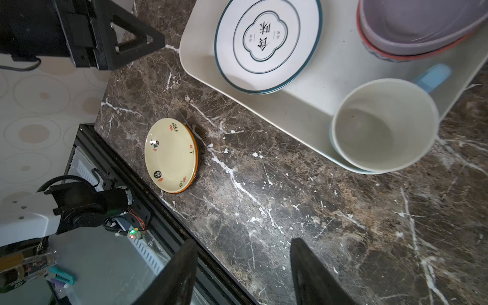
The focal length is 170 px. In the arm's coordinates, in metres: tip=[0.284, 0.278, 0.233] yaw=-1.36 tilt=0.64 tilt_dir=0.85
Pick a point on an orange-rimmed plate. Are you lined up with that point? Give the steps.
Orange-rimmed plate: pixel (196, 150)
Going straight down, the gripper lands at: (293, 186)
Error right in the picture ≈ -0.185 m
Error up in the picture ≈ 0.059 m
Picture right, in the arm's axes = (cos(yaw), sin(yaw)) = (cos(-1.36), sin(-1.36)) = (0.209, -0.978)
Picture up, in the arm's axes = (-sin(yaw), cos(yaw)) = (0.978, 0.209)
Move = error right · picture right + error up · picture up = -0.185 · (0.209, -0.978) + 0.059 · (0.978, 0.209) = (0.019, 0.193) m
New position = tip + move = (0.284, 0.278) + (0.019, 0.193) = (0.303, 0.471) m
Distance to move = √(0.019² + 0.193²) = 0.194 m
Lined up (within 0.02 m)? 0.194 ≥ 0.02, so no
